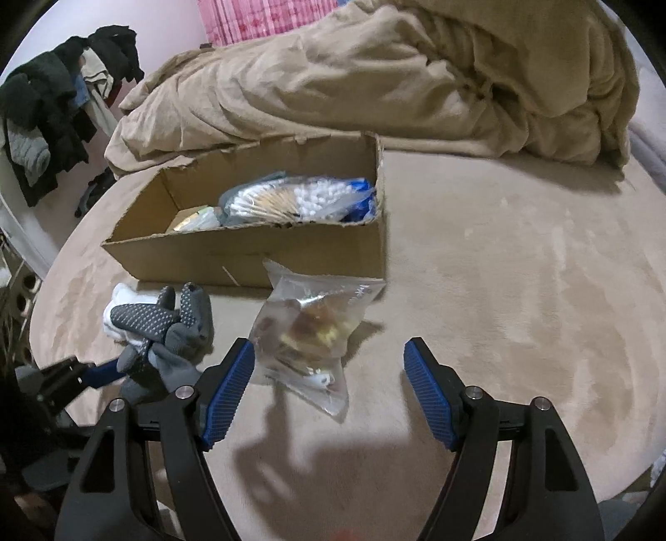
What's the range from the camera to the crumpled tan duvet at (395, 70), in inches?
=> 9.2 in
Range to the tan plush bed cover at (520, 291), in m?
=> 0.160 m
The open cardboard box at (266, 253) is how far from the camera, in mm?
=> 156 mm
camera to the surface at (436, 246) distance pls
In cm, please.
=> 20.2 cm
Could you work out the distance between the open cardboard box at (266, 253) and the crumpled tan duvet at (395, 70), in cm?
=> 27.4 cm
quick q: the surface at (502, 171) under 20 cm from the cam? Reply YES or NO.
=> NO
